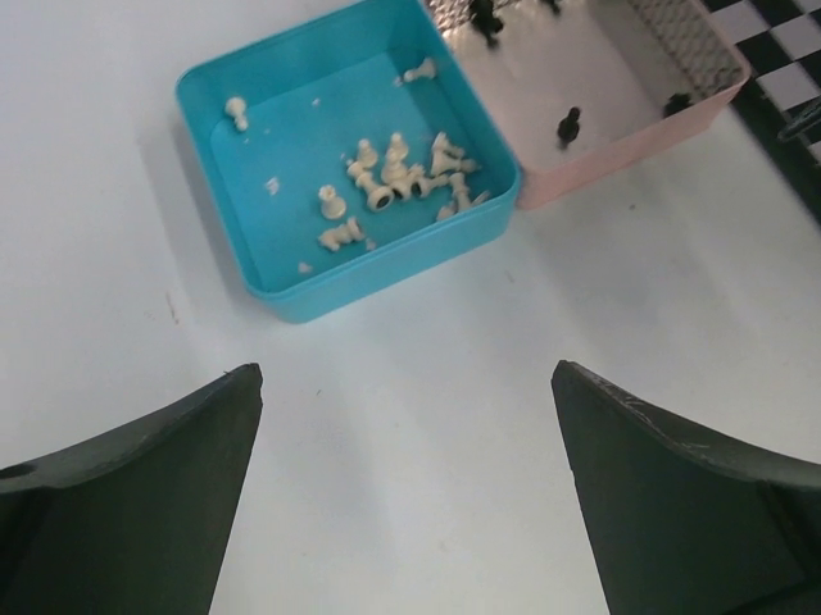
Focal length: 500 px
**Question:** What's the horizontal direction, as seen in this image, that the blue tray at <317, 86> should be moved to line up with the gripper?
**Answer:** right

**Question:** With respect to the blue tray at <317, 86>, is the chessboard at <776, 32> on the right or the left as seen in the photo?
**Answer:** right

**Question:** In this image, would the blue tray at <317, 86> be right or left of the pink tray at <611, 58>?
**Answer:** left

